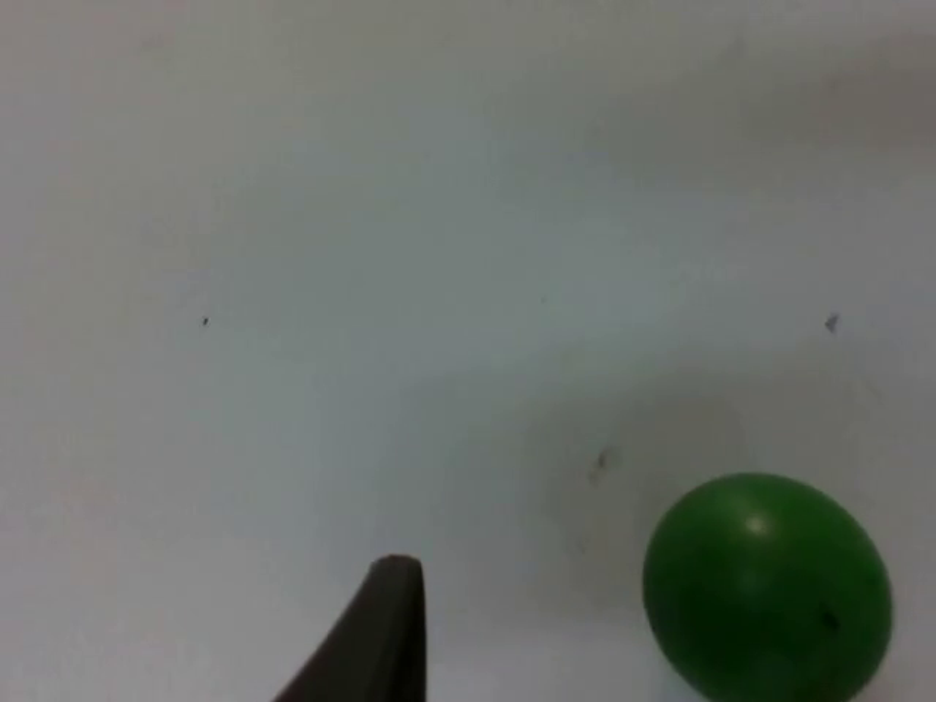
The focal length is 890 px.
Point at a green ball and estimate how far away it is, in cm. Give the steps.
Position in the image: (768, 585)
Edge pixels: (644, 587), (889, 587)
Apparent size = 889 - 644 = 245 px
Real size: about 4.3 cm
Depth = focal length * real size / apparent size = 890 * 4.3 / 245 = 15.6 cm
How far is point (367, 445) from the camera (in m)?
0.189
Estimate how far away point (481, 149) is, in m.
0.199
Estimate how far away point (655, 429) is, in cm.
19.7
